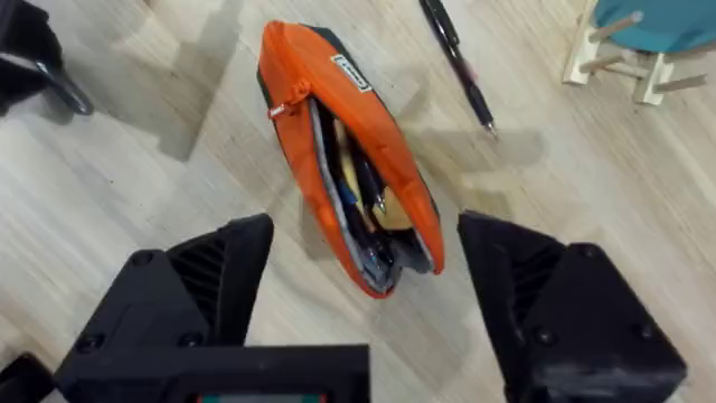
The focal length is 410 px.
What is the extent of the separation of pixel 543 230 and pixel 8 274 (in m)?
0.51

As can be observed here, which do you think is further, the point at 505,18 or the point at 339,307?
the point at 339,307

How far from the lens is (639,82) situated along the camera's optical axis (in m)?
0.36

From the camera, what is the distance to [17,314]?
0.40 metres

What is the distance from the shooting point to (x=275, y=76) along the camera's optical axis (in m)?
0.30

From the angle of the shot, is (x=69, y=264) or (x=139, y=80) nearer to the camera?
(x=139, y=80)

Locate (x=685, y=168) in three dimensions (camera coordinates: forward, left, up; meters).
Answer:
(0.373, -0.294, 0.025)

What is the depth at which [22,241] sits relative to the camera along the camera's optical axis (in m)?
0.39

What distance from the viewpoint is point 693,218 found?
14.93 inches

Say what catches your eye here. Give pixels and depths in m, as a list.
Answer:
- black pen (458, 62): 0.355 m
- orange bag (349, 157): 0.335 m

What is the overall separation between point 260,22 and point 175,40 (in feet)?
0.25

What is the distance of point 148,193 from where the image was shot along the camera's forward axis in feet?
1.25

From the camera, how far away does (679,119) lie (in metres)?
0.37

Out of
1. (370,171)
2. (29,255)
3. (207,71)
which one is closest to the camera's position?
(370,171)

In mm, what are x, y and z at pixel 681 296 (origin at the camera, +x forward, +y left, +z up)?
(389, -304, -96)

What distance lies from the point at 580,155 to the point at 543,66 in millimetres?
87

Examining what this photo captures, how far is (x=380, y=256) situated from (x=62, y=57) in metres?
0.33

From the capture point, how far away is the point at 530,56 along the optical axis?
1.183 feet
